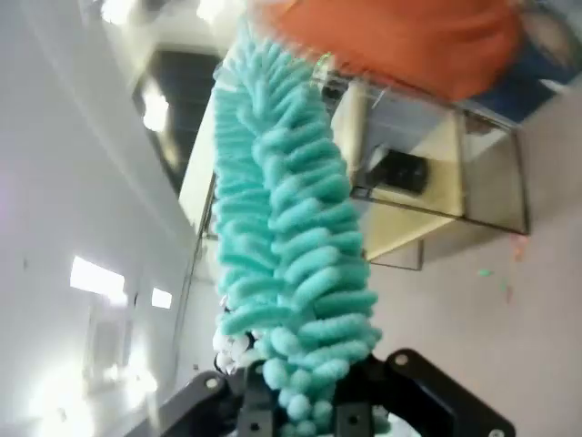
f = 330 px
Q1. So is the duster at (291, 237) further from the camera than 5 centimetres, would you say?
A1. Yes

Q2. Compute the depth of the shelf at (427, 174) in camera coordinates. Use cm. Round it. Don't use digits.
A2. Fifty-six centimetres

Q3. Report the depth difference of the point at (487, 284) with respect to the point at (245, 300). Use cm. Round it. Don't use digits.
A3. Forty-four centimetres

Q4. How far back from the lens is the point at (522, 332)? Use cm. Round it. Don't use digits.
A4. Forty-two centimetres

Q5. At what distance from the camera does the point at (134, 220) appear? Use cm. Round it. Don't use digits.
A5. Three hundred eleven centimetres

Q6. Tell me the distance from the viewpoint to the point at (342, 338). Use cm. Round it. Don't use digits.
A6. Ten centimetres

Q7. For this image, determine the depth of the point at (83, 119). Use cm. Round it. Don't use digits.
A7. One hundred ninety-four centimetres

